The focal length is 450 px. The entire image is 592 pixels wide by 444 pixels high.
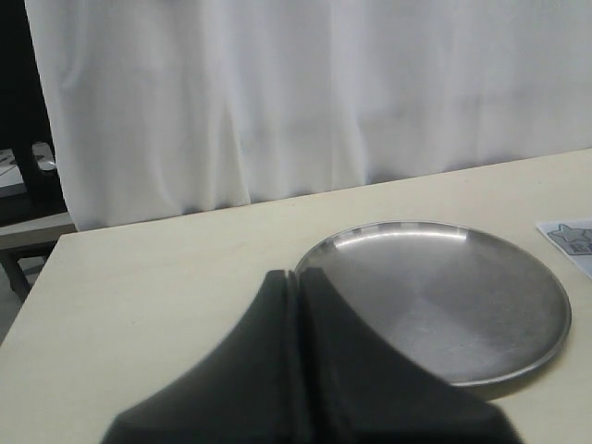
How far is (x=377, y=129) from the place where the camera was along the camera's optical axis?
2.284 feet

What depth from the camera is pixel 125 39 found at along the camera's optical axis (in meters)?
0.571

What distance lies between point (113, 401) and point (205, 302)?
0.434 ft

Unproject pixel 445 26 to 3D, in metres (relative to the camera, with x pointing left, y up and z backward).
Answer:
(-0.210, 0.244, -0.639)

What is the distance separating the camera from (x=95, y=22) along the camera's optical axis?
1.832 feet

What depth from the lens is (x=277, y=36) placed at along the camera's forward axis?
0.603m

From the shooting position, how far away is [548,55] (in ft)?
2.247

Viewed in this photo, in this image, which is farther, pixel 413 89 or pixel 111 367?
pixel 413 89

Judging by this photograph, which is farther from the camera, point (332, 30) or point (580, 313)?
point (332, 30)

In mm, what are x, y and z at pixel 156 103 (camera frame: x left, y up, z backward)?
(183, 131, -609)

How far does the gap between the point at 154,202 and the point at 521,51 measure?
0.583 m

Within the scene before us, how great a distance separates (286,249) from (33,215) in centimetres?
44.9

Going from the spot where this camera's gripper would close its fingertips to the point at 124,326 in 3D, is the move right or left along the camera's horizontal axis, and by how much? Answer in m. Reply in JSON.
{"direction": "left", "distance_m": 0.170}

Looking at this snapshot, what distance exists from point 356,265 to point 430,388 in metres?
0.439

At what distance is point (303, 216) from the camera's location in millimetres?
645

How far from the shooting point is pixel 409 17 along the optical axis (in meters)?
0.626

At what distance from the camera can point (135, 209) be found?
67.2cm

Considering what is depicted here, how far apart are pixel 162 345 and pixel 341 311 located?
373mm

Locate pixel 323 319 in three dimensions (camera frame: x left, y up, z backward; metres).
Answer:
(-0.006, -0.023, -0.089)

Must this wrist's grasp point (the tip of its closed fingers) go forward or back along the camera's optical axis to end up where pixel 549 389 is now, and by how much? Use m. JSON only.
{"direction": "forward", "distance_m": 0.225}

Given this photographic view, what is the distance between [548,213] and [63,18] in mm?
651

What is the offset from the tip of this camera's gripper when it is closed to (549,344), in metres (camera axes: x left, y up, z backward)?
(-0.205, -0.084, -0.252)

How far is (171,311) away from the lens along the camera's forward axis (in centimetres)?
47.0

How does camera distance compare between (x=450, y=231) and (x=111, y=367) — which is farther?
(x=450, y=231)

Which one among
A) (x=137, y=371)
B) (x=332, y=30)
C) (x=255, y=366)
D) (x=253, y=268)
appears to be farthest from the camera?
(x=332, y=30)

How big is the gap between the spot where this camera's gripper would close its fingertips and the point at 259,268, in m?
0.414

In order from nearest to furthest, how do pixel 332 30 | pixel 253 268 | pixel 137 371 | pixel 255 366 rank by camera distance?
pixel 255 366 < pixel 137 371 < pixel 253 268 < pixel 332 30
